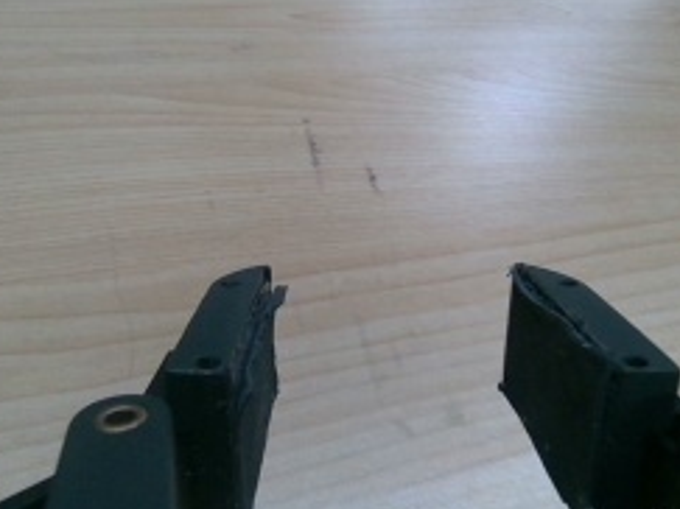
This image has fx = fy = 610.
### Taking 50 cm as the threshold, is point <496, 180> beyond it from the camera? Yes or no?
No.

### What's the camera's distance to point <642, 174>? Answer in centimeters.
Approximately 26.0 cm.

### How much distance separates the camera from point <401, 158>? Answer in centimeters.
Approximately 25.1 cm.

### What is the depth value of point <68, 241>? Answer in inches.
Approximately 8.1 in.

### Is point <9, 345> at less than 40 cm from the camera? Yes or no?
Yes.

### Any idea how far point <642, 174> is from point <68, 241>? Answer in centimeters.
Approximately 22.9 cm.

